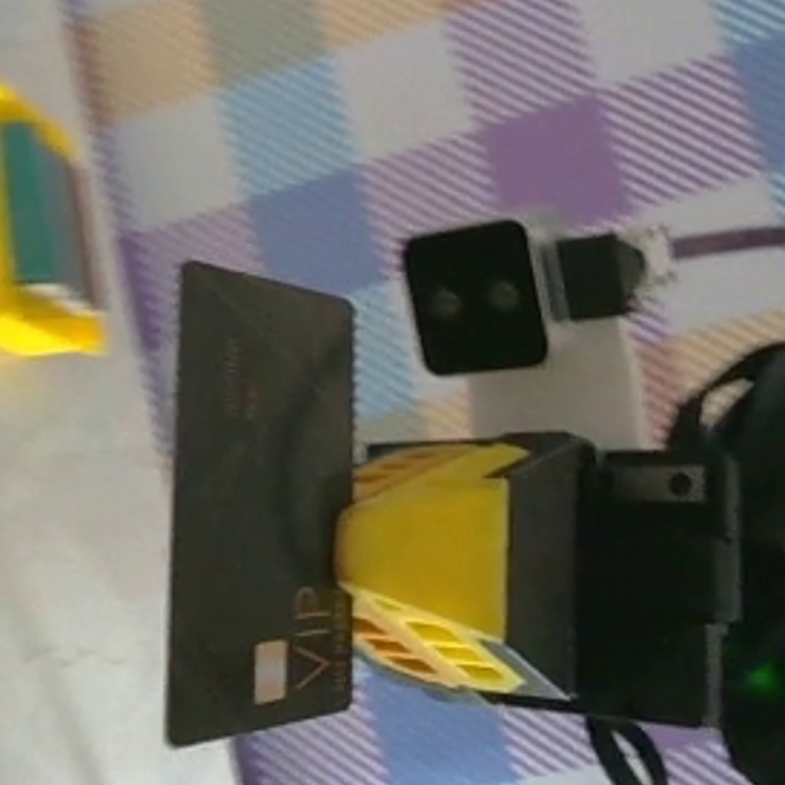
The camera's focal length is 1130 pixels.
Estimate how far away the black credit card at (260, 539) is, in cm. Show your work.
Real size ≈ 8.3 cm
Edge pixels: (258, 730), (263, 283)
Size in the image = √((263 − 258)² + (730 − 283)²) = 447 px
Depth = focal length × real size ÷ size in the image = 1130 × 8.3 ÷ 447 = 21.0 cm
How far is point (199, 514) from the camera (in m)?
0.197
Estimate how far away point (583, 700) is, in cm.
26.9
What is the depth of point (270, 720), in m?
0.208
